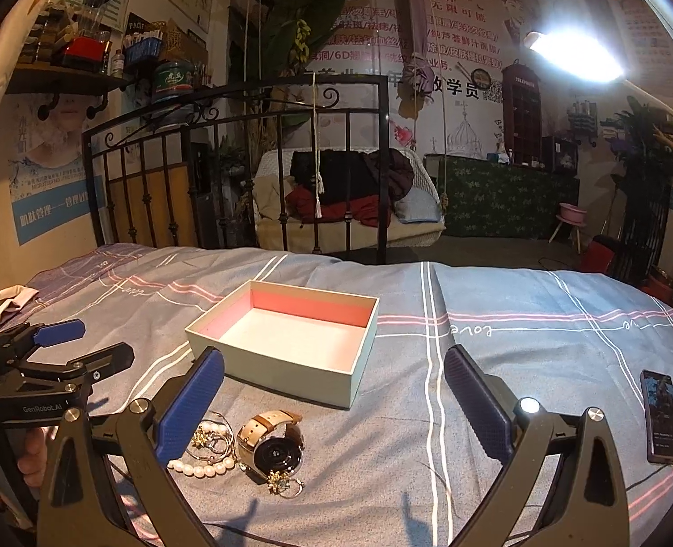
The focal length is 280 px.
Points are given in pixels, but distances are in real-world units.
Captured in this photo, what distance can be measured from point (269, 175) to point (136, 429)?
1763mm

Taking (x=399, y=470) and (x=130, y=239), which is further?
(x=130, y=239)

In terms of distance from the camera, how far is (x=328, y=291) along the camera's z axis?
0.370m

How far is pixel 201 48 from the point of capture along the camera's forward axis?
150.8 cm

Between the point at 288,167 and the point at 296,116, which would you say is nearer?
the point at 288,167

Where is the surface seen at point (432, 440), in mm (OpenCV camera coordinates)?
(84, 146, 198)

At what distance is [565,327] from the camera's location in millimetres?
309

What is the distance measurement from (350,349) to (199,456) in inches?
8.45

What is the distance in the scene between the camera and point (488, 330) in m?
0.327

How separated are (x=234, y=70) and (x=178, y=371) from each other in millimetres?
2612

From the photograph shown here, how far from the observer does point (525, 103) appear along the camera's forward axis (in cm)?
203.7

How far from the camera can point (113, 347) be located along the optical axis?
0.421 feet

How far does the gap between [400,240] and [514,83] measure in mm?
2491

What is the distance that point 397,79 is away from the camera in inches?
83.30

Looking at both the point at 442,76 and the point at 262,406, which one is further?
the point at 442,76

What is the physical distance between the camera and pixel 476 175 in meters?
2.113

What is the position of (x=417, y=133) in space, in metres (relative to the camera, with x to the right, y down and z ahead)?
(0.792, -1.343, 2.338)

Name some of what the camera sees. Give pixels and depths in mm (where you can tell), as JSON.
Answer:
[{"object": "tan-strapped watch", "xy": [271, 440]}, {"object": "open box", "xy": [284, 337], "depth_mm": 352}, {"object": "phone", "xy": [660, 422]}, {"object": "blue striped bedsheet", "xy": [512, 351], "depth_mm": 275}]
